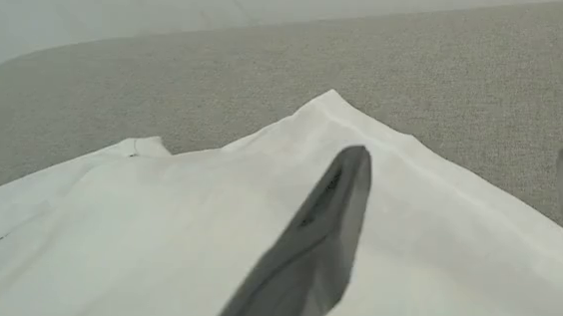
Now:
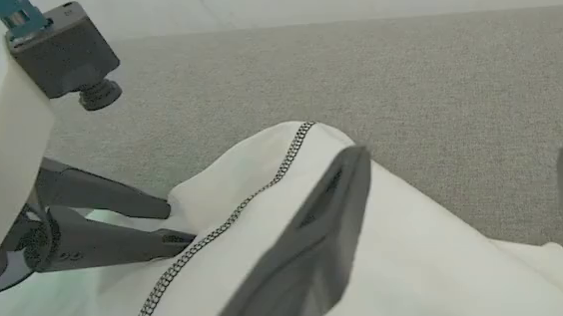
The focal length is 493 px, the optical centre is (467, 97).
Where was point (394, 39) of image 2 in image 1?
[428, 33]
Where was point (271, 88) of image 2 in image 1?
[296, 84]
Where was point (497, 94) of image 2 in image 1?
[542, 92]
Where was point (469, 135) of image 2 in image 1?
[511, 138]
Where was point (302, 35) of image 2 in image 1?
[331, 29]
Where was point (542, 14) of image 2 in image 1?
out of view
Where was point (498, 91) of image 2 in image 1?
[543, 89]
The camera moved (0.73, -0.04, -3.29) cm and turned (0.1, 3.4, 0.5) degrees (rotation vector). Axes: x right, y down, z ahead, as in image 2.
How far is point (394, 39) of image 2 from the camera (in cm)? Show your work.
In image 1: (428, 33)
Lens distortion: small
Without the rotation = (428, 33) rotated by (-0.1, -3.4, -0.5) degrees = (398, 34)
Shift in y = 34 - 39 = -5 px, too small to triangulate
Depth ≈ 44.9 cm
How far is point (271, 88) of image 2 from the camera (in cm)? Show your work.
In image 1: (296, 84)
Lens distortion: small
Without the rotation = (296, 84) rotated by (-0.1, -3.4, -0.5) degrees = (262, 86)
Shift in x = 262 - 271 = -9 px, too small to triangulate
Depth ≈ 39.1 cm
